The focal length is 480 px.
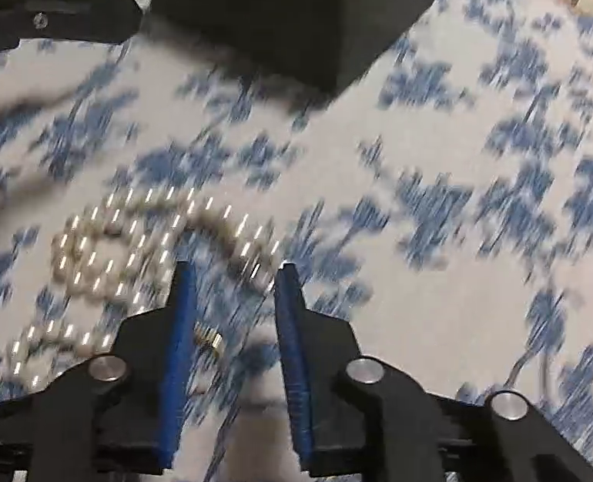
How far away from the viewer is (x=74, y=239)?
15.9 cm

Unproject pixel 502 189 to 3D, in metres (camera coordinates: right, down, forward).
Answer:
(0.088, -0.019, 0.188)

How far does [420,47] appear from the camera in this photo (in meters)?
0.241

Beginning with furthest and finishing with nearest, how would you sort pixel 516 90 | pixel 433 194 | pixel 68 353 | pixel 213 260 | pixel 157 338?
pixel 516 90, pixel 433 194, pixel 213 260, pixel 68 353, pixel 157 338

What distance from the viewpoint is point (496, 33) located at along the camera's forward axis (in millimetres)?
256

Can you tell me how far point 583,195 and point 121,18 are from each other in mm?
207

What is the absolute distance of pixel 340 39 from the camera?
18.4cm

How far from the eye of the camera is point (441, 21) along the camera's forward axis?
25.8 centimetres

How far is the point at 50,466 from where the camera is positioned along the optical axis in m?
0.057

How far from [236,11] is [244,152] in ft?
0.242

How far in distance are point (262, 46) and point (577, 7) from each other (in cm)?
100.3

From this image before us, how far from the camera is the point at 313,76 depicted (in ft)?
0.687

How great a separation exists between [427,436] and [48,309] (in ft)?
0.434

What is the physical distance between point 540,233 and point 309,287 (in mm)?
98

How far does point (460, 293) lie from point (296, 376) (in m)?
0.097

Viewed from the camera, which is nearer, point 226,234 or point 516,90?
point 226,234

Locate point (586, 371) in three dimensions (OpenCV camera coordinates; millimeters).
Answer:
(106, 51, 146)

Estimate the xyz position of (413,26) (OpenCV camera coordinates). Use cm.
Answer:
(7.2, -12.3, 25.3)

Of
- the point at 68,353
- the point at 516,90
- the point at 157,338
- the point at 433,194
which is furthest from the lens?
the point at 516,90

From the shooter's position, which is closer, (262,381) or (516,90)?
(262,381)

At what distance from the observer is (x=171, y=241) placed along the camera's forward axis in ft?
0.533

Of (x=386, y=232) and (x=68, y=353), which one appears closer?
(x=68, y=353)

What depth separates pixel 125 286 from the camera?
15.1 cm
